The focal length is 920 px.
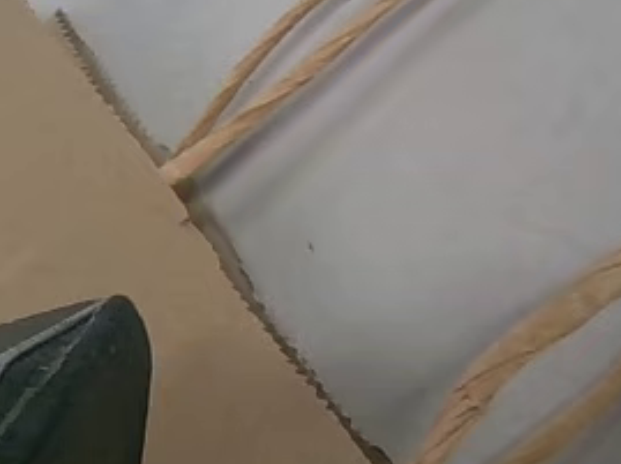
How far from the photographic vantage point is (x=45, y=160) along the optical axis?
13.9 centimetres

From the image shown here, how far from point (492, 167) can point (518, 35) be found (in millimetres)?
22

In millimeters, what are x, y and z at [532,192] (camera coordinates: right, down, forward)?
(31, -6, 127)

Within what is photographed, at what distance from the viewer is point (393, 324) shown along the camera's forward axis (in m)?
0.126

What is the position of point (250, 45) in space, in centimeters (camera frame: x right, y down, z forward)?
(-1.0, -3.2, 15.8)

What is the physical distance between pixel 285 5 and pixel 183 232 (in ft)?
0.163

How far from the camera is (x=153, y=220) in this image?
131mm

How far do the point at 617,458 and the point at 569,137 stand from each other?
0.046 m

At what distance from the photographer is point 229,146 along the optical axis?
0.496 ft

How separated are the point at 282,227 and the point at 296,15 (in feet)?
0.122

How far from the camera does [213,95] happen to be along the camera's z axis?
0.157 m

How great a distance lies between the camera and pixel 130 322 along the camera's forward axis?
92 millimetres

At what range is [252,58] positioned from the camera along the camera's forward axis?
0.153 meters

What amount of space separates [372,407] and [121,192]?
48 millimetres

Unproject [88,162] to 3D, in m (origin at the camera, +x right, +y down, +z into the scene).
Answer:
(-0.033, -0.010, 0.138)

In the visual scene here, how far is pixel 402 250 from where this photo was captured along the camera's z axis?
13.1 cm

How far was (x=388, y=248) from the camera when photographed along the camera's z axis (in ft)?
0.434

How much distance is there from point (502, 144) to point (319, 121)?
30 mm
